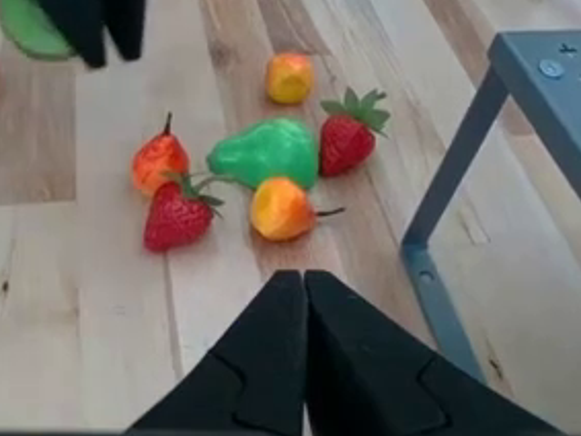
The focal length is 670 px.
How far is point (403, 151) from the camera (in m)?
0.401
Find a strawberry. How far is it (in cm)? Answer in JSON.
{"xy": [347, 140], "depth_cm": 37.0}
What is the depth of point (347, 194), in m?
0.373
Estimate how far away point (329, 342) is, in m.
0.080
